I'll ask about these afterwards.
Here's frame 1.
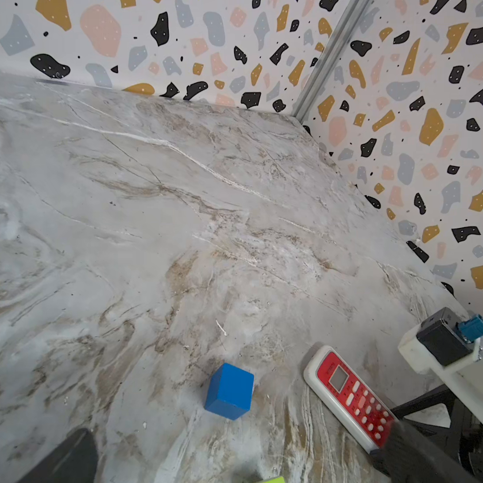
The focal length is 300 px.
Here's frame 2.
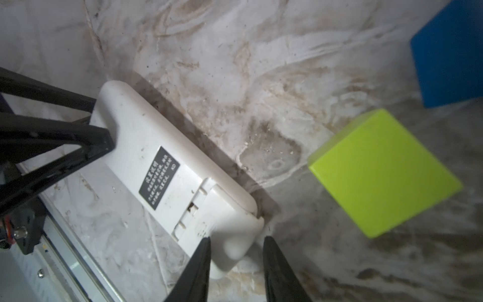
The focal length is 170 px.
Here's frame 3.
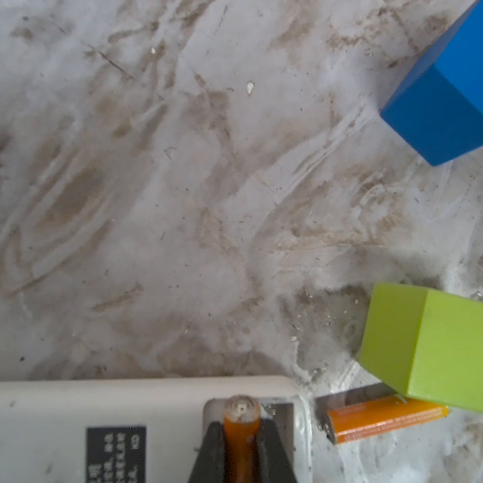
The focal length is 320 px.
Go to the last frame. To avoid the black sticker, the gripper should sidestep right.
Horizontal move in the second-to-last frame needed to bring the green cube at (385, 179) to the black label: left.
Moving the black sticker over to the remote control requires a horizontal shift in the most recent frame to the left.
